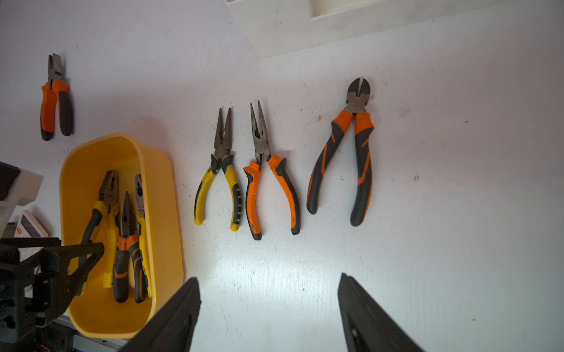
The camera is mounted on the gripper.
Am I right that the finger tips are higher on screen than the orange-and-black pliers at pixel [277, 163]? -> No.
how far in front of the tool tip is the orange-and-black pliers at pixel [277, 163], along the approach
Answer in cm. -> 17 cm.
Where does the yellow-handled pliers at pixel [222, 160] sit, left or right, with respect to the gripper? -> Left.
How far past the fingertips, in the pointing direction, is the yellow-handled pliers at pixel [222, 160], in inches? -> 8 in.
